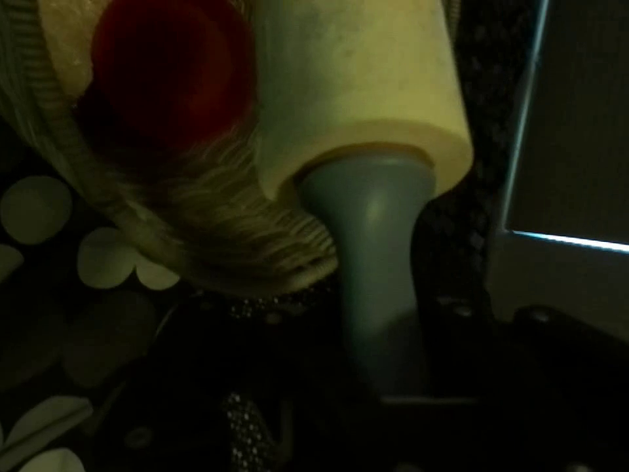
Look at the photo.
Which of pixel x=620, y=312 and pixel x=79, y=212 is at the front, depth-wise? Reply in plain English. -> Depth-wise, of pixel x=620, y=312 and pixel x=79, y=212, the nearer is pixel x=79, y=212.
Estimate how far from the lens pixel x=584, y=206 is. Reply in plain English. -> By my estimate, pixel x=584, y=206 is 108.0 cm from the camera.
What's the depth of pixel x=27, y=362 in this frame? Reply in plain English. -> From the lens, pixel x=27, y=362 is about 37.9 cm away.
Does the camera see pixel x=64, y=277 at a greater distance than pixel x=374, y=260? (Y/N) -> Y
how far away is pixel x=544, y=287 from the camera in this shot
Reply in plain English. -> From where the picture was taken, pixel x=544, y=287 is about 114.5 cm away.
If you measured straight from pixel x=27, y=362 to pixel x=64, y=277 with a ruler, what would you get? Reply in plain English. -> The vector from pixel x=27, y=362 to pixel x=64, y=277 has a length of 7.3 cm.
